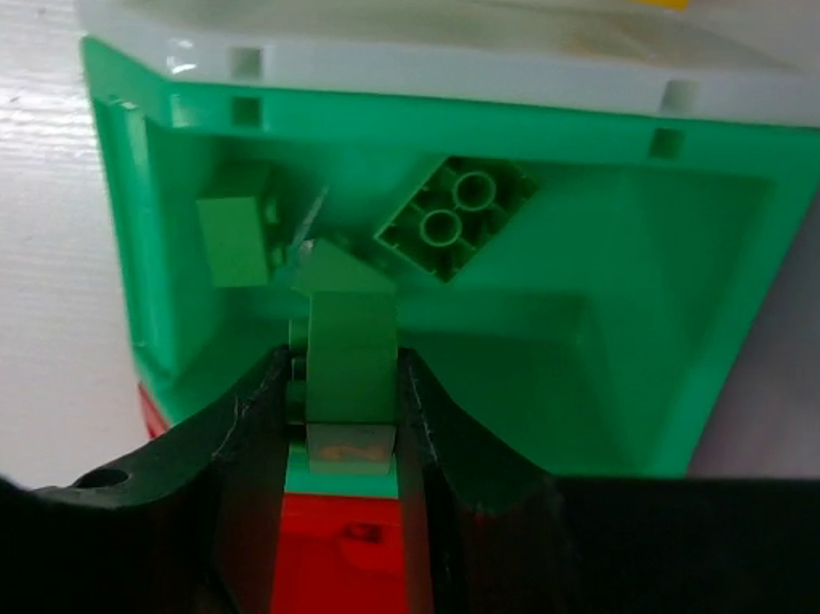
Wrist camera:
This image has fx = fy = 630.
(1) Looking from the white bin seen at x=483, y=53 in the image, is the red bin seen at x=336, y=576 up or down?
Solution: Down.
(2) Tell me the move, in the camera's own directions (left/right, up/down, forward/back), that brings the red bin seen at x=336, y=576 to where the green lego seen at x=353, y=329 is. Measure in inches.
Solution: 0 in to the right, 5 in up, 6 in back.
(3) To reach the white bin seen at x=483, y=53, which way would the green lego seen at x=353, y=329 need to slide across the image, right or left?
Solution: Right.
(4) Does moving the white bin seen at x=483, y=53 to where the red bin seen at x=336, y=576 is mean moving it farther from the camera or closer to the camera?
Solution: Farther.
